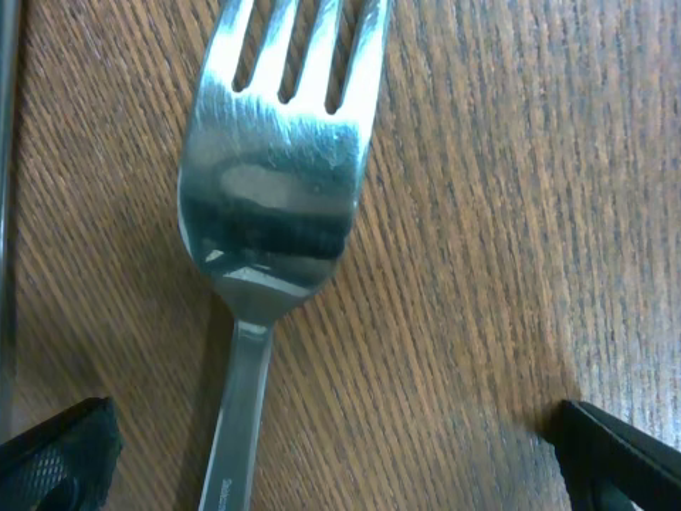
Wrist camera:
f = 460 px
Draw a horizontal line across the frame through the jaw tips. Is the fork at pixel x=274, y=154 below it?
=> no
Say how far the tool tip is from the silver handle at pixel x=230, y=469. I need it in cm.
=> approx. 2.9cm
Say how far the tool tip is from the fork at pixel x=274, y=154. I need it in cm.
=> approx. 5.5cm
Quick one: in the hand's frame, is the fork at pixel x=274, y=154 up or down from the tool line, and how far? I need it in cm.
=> 5.4cm up
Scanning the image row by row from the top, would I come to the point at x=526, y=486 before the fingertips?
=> no
